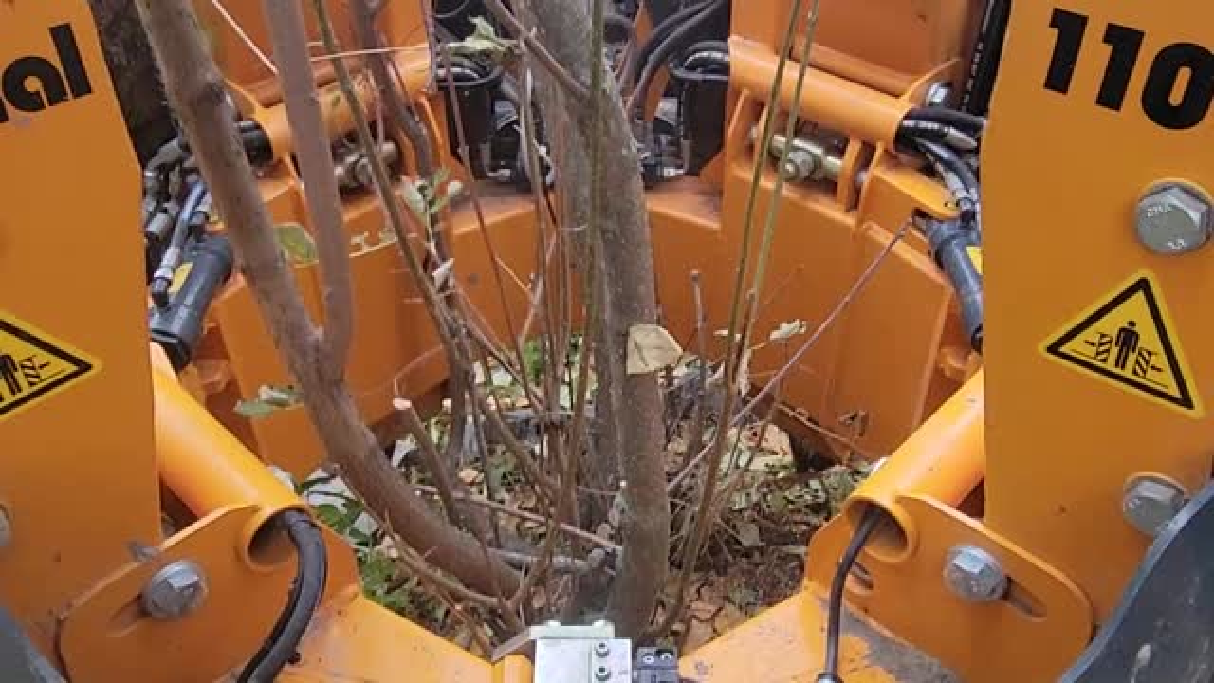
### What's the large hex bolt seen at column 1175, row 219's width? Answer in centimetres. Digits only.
4.2

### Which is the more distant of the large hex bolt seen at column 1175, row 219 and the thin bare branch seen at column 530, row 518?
thin bare branch

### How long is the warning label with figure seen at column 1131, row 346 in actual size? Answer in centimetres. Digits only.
8.7

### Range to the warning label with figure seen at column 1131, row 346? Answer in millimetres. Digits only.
1175

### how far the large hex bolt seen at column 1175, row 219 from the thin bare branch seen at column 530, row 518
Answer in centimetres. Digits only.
69.8

